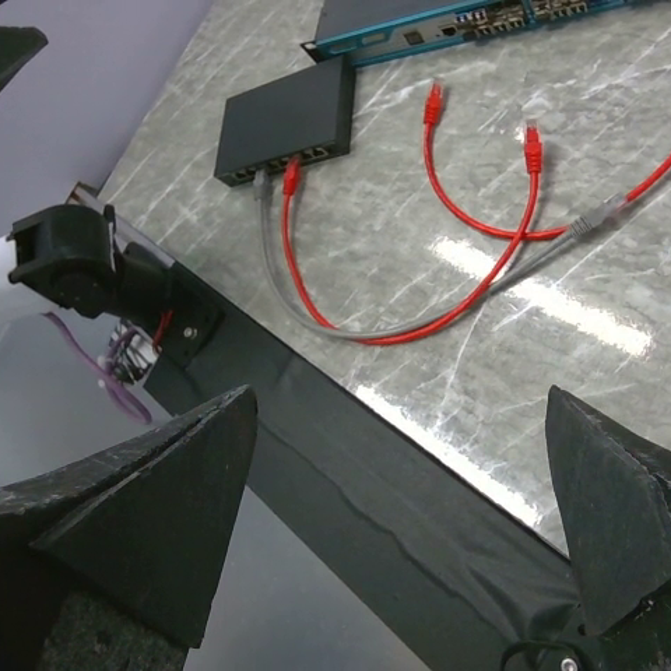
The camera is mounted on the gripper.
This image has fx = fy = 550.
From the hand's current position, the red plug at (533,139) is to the right.
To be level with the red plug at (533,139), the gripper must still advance 300 millimeters.
